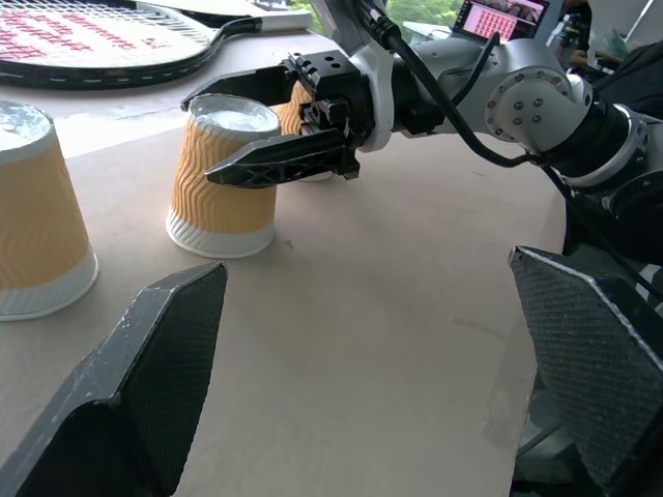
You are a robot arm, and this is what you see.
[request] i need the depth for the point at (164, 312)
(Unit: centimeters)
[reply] 6.9 cm from the camera.
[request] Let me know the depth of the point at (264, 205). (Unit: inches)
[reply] 10.1 in, roughly.
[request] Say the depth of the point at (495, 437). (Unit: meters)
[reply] About 0.206 m from the camera.
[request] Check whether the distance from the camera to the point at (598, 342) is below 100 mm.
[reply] Yes
